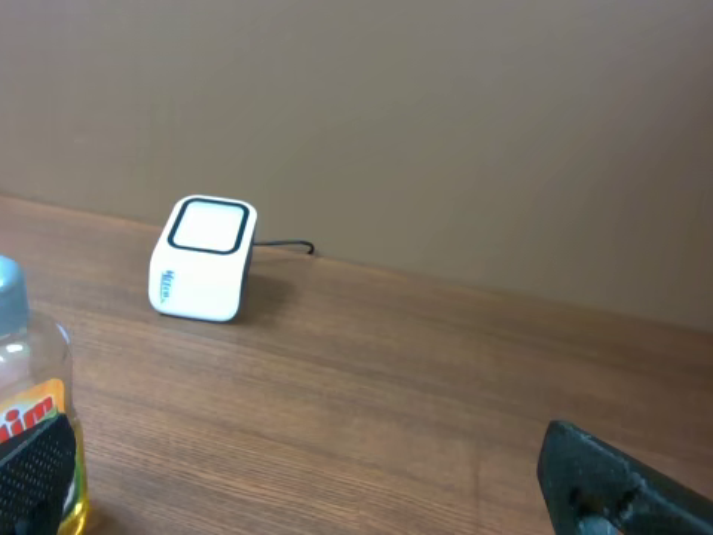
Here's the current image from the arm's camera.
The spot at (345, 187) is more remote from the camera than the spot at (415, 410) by 0.206 m.
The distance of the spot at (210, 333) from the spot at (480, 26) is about 0.417 m.
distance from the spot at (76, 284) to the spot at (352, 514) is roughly 0.368 m
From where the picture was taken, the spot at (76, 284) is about 0.479 m away.
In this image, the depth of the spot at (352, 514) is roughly 0.299 m.
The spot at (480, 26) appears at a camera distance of 0.514 m.
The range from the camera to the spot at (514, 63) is 0.526 m.
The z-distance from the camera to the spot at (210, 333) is 0.442 m.
